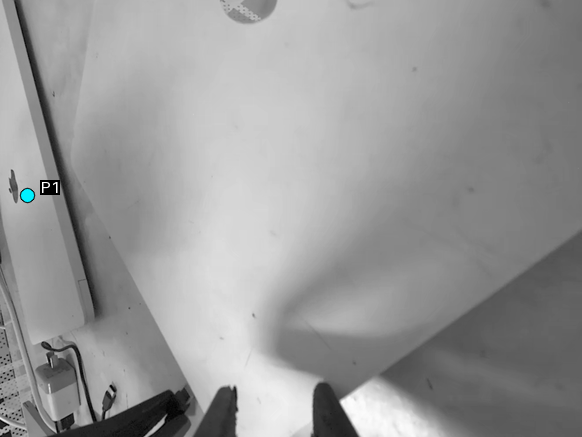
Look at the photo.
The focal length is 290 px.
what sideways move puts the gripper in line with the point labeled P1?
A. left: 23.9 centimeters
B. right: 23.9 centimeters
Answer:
A. left: 23.9 centimeters
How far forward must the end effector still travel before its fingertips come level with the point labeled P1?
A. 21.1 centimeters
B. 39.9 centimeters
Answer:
A. 21.1 centimeters
